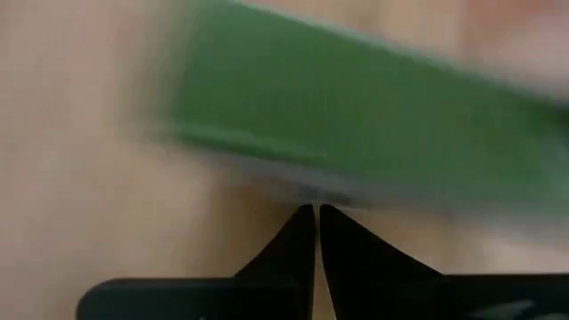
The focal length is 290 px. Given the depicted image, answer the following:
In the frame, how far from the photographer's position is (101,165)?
3.86 inches

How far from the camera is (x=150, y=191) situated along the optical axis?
0.101 metres

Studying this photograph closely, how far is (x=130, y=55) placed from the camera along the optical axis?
10.8 cm

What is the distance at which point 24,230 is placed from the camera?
8.8 cm

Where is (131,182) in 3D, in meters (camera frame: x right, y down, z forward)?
(-0.054, 0.007, 0.100)

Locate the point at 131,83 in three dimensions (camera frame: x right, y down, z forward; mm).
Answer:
(-58, -30, 106)

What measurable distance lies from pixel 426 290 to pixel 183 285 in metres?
0.032

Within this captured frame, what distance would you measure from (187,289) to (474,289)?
1.39 inches

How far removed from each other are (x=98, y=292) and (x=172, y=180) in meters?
0.071

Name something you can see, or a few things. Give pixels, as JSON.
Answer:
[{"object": "green box", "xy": [356, 116]}]

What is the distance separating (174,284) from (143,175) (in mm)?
76

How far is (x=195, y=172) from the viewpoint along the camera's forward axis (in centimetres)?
10.6

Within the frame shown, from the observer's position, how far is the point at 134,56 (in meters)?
0.108

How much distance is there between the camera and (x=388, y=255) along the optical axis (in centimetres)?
6.6

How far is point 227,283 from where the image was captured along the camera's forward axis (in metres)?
0.035
